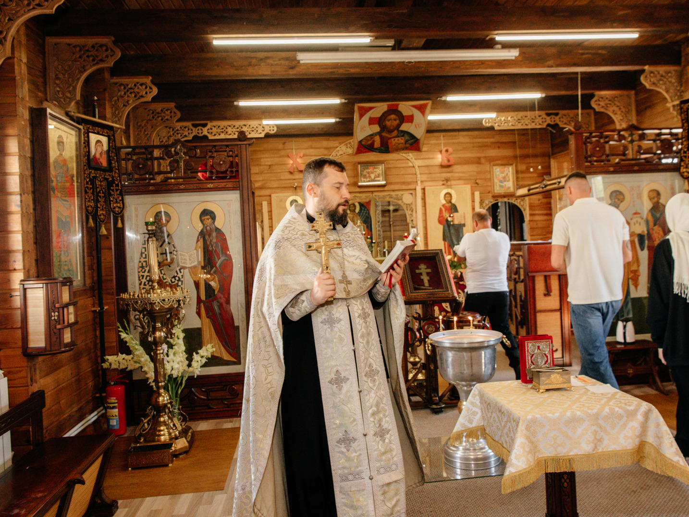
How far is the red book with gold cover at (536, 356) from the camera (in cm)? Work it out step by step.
Edge pixels: (531, 335), (531, 383)
Real span ~ 23.1 cm
Span in the image = 383 - 335 = 48 px
Focal length ~ 540 px
Distance from the camera = focal length * real span / span in the image = 540 * 23.1 / 48 = 259.9 cm
